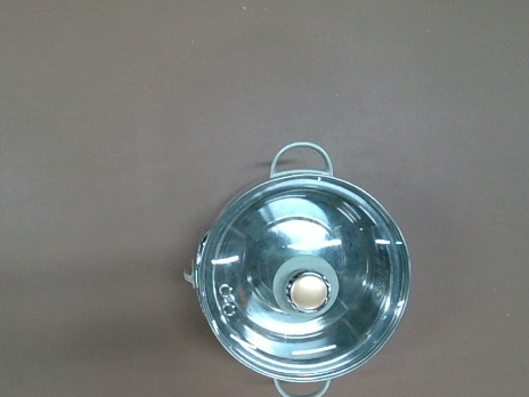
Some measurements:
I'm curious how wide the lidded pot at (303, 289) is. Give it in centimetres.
Probably around 25.3 cm.
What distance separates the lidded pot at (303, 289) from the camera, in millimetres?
I'd say 462 mm.
